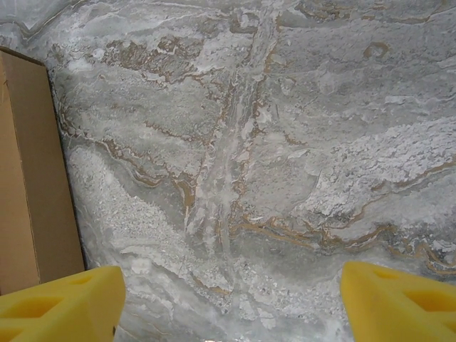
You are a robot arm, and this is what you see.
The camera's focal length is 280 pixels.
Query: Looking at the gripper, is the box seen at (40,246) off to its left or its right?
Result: left
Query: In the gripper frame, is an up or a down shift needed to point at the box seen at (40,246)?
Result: down
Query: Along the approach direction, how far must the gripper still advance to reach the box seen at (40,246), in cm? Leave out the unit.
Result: 13.1
